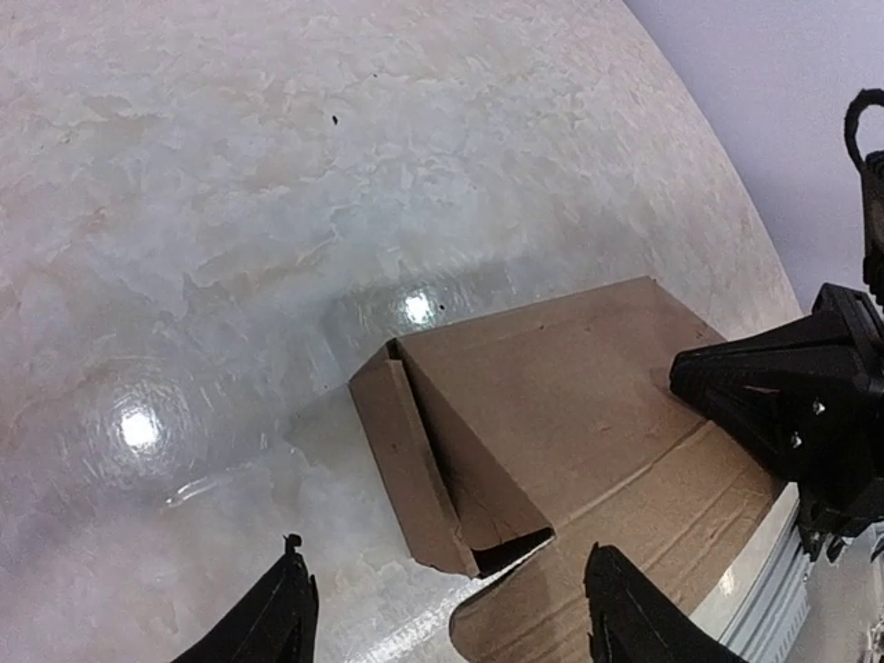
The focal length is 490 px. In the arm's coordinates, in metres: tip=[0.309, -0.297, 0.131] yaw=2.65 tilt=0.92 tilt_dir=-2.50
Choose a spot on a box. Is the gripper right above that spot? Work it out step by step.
Box: at (522, 427)
Spot straight below the gripper: (314, 535)
Gap right in the picture: about 0.049 m
Gap up in the picture: about 0.040 m
Picture right, in the arm's axes = (cos(yaw), sin(yaw)) = (cos(2.65), sin(2.65)) = (-0.882, 0.472)
Picture up, in the arm's axes = (-sin(yaw), cos(yaw)) = (-0.472, -0.882)
Move = gap right * picture right + gap up * picture up = 0.049 * (-0.882, 0.472) + 0.040 * (-0.472, -0.882) = (-0.062, -0.012) m
Goal = tip + move = (0.309, -0.297) + (-0.062, -0.012) = (0.247, -0.309) m
Length of the move = sqrt((-0.062)^2 + (-0.012)^2) = 0.063 m
Lined up (within 0.02 m)? 0.063 >= 0.02, so no
